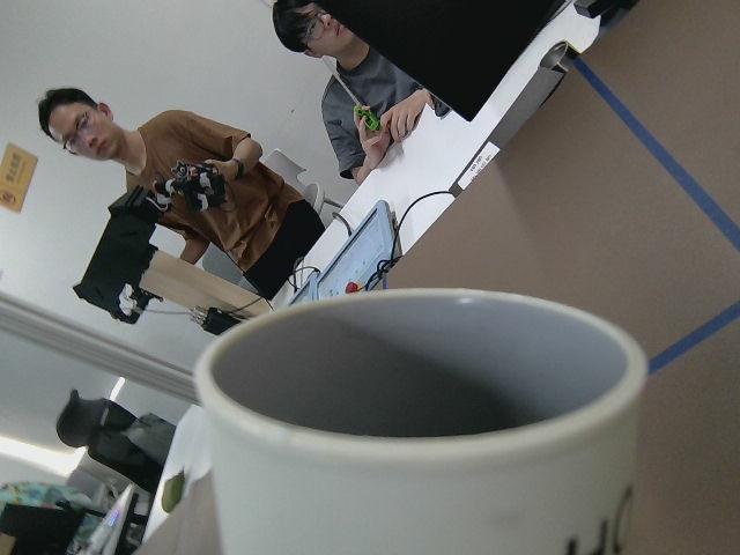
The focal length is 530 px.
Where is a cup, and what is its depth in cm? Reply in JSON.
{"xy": [399, 421], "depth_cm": 14.8}
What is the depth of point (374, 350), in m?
0.143
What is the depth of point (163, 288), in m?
1.647
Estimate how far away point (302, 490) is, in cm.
7.4
